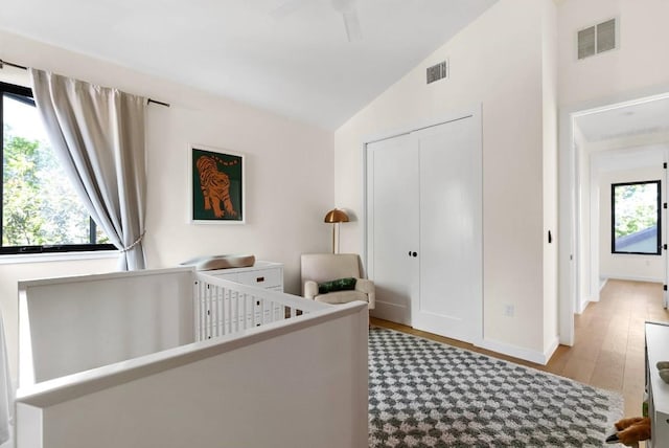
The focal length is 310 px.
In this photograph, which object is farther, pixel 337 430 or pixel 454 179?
pixel 454 179

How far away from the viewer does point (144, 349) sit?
1.99 metres

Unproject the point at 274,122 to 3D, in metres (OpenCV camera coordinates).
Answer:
(-0.71, -1.20, 3.74)

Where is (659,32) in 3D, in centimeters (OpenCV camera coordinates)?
(264, -155, 256)

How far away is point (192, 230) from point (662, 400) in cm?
316

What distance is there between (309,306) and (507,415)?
4.88ft

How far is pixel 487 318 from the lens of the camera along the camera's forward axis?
2.95 m

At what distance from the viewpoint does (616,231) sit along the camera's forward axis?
661 centimetres

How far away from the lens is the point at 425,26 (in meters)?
2.95

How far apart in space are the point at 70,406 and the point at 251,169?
305 cm

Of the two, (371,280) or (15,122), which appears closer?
(15,122)

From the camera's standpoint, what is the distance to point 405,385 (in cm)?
226

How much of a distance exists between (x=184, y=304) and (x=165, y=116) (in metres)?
1.75

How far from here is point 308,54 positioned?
2947mm

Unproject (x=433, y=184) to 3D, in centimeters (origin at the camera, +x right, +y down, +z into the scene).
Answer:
(106, -42, 338)

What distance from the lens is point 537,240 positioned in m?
2.66

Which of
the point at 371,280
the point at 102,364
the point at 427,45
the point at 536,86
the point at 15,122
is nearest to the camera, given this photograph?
the point at 102,364

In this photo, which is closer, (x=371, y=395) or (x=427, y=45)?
(x=371, y=395)

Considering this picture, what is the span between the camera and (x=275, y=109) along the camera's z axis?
364 cm

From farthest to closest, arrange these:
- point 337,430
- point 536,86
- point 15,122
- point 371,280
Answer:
1. point 371,280
2. point 536,86
3. point 15,122
4. point 337,430

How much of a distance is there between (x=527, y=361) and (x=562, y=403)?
650mm

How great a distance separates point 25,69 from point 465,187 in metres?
3.64

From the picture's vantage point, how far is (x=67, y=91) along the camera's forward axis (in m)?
2.31
